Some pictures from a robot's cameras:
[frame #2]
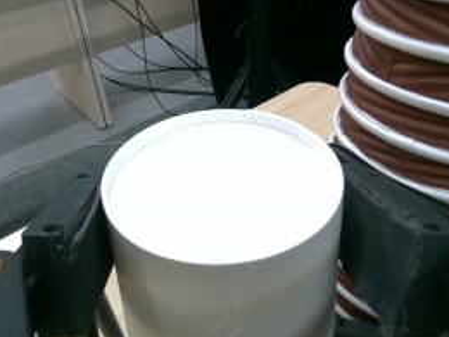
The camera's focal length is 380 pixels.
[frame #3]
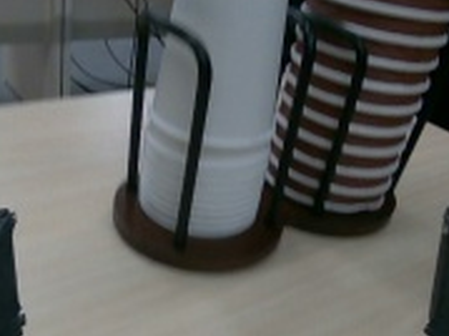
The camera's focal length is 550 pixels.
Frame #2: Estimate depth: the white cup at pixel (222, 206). Its depth is about 0.082 meters.
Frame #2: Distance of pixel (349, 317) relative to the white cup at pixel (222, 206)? 0.123 meters
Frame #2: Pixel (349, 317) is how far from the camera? Around 0.174 meters.
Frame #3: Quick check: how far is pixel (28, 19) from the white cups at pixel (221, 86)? Around 1.390 meters, point to point.
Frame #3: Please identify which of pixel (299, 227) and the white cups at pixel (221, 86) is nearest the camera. The white cups at pixel (221, 86) is closer.
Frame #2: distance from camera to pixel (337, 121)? About 0.151 meters.
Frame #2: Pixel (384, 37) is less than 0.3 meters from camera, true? Yes
